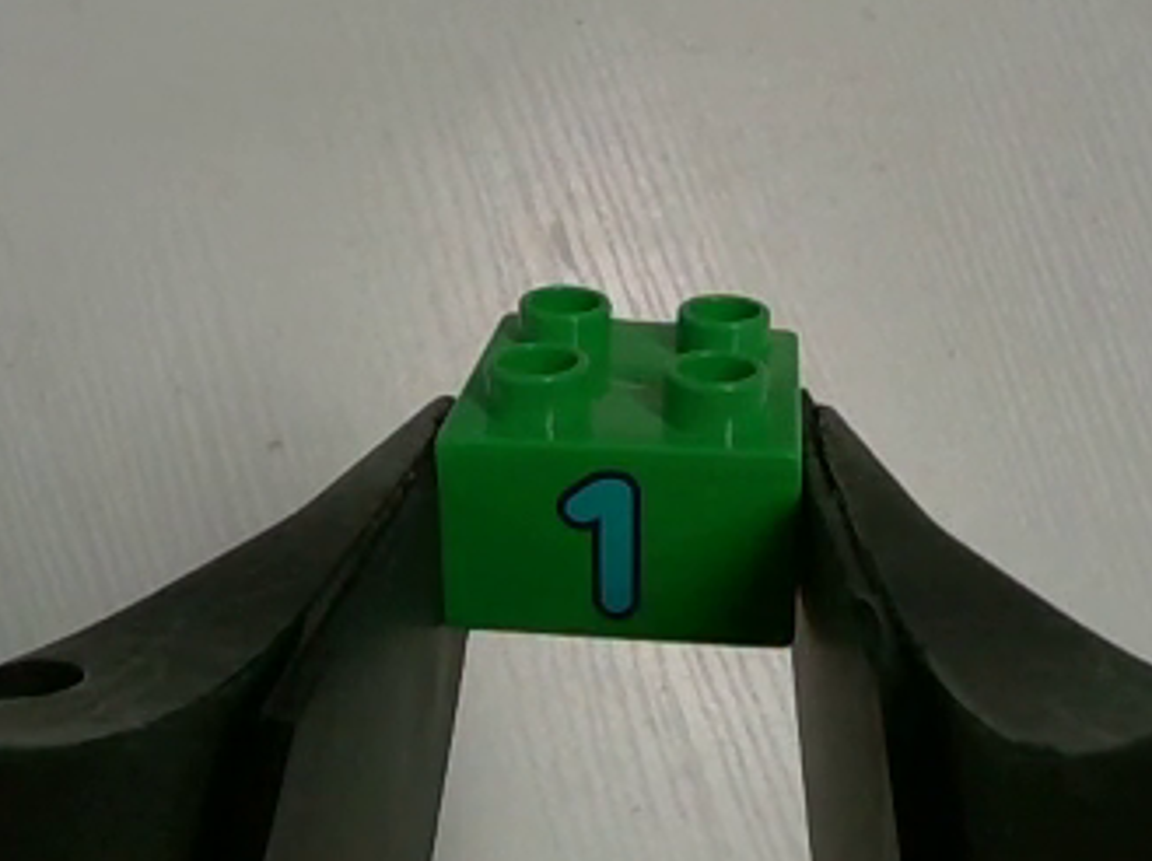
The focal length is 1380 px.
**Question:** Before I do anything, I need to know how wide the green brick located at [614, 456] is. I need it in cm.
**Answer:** 3.2 cm

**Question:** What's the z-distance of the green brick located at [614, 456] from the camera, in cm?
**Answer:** 11.9 cm

